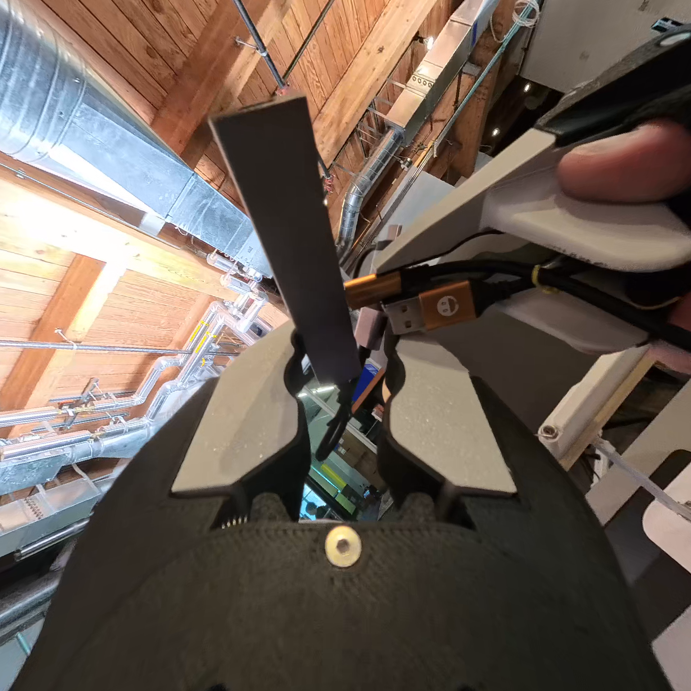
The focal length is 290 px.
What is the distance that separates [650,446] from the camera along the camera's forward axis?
14.76 inches

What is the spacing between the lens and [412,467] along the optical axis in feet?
0.218

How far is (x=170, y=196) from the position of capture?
156.4 cm

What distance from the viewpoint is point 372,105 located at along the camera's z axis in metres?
3.378

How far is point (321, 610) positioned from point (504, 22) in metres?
6.241

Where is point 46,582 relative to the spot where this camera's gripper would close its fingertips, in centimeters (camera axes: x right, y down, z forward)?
(-331.7, 264.4, 307.9)

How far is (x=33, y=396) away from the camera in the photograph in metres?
2.211

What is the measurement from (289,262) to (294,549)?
0.073 m

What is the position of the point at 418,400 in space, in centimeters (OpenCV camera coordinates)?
(2.1, 1.6, 8.3)

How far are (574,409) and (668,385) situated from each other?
1.957 meters

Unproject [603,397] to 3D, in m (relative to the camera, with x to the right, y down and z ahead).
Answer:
(0.195, 0.040, 0.219)

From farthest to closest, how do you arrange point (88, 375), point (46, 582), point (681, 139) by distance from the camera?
point (46, 582), point (88, 375), point (681, 139)

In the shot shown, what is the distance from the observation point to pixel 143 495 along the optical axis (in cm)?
6.0

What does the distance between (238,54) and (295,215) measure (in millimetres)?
2615

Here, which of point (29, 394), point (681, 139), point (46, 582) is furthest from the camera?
point (46, 582)

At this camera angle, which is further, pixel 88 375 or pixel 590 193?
pixel 88 375

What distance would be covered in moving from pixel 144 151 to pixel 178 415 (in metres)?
1.803

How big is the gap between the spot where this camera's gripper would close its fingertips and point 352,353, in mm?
23

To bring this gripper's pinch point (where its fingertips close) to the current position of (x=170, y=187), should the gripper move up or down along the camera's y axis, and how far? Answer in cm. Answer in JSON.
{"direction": "up", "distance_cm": 82.8}

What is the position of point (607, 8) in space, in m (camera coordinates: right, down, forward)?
(3.987, -5.127, 4.414)

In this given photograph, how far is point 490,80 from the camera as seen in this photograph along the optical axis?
4.665 metres

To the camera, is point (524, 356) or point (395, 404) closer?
point (395, 404)

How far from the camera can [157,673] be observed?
0.122 feet

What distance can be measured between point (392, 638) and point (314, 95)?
12.640 ft

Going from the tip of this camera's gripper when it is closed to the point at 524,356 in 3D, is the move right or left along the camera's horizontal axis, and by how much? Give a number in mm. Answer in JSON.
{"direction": "right", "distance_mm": 177}

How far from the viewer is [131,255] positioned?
1873 mm

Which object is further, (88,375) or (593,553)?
(88,375)
